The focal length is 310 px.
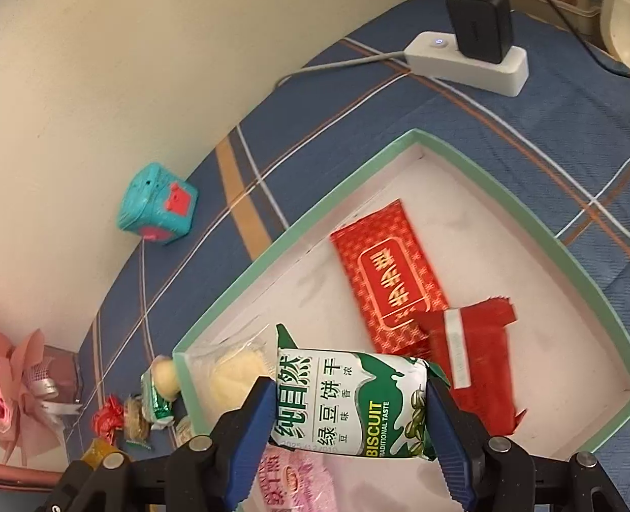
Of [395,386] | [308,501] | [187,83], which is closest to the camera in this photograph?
[395,386]

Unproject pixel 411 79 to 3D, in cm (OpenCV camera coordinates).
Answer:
(9.1, -18.5, 27.2)

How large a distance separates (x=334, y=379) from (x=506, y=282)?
0.418ft

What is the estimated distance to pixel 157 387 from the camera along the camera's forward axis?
0.862ft

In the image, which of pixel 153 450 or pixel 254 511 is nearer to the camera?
pixel 254 511

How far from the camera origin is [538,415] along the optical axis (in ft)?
0.411

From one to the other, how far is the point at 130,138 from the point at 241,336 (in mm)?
328

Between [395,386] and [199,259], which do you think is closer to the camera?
[395,386]

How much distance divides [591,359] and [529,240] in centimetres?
8.3

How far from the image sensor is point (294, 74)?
0.392 meters

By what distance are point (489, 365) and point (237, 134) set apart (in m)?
0.406

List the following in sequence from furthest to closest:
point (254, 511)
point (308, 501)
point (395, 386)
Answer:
point (254, 511)
point (308, 501)
point (395, 386)

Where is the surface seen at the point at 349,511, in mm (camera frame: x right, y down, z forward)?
(20, 172, 159)

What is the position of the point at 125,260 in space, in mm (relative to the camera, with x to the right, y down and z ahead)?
(-339, -4, 486)

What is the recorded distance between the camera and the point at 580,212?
0.150 metres

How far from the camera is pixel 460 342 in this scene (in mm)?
137

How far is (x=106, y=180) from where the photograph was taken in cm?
38.6

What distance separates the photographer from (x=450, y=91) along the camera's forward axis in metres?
0.243

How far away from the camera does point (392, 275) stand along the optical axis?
0.196 m

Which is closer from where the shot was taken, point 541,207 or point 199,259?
point 541,207

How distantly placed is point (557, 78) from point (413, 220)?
0.209 metres

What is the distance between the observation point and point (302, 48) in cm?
37.4

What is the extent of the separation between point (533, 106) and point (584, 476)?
266mm
